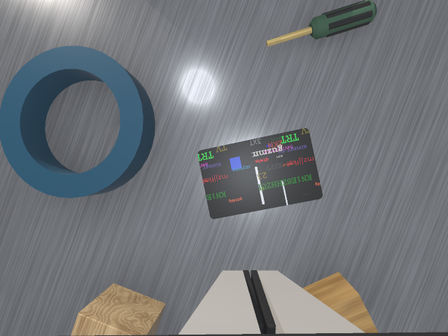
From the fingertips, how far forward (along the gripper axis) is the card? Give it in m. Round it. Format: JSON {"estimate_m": 0.11}
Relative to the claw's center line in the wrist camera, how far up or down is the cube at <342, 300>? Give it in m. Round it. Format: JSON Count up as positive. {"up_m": -0.04}
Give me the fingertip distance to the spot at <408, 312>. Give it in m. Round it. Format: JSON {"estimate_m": 0.17}
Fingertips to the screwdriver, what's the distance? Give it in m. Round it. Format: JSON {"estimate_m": 0.18}
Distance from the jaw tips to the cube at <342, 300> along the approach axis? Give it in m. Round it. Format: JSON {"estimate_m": 0.06}
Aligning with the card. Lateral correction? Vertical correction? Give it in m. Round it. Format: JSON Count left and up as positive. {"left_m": -0.02, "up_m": 0.03}
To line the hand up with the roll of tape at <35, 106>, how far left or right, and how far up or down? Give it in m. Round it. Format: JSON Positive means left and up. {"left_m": 0.15, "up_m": 0.08}
